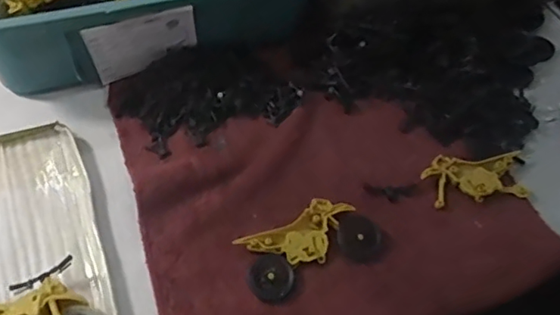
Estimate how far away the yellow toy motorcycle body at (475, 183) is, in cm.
52.1
